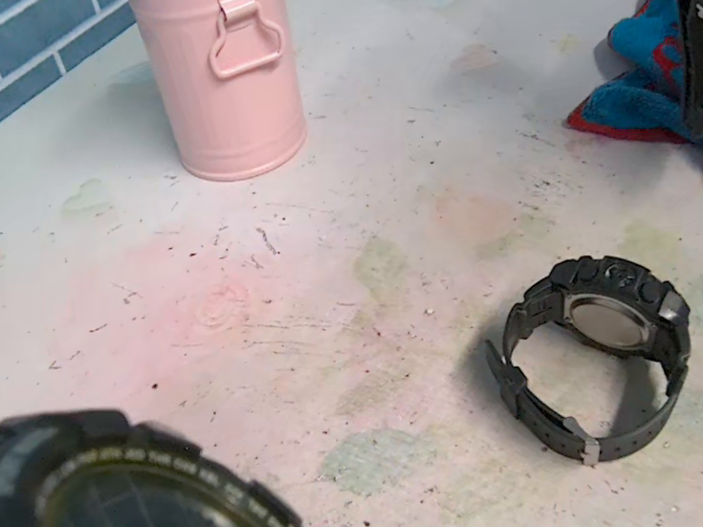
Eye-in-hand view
**If the pink cup and the chunky black watch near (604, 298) traded places, would the pink cup then be on the left or right of the chunky black watch in the photo?
A. right
B. left**
A

**For someone facing the camera, would it be right to tell them the chunky black watch is on their right compared to the pink cup?
A. yes
B. no**
B

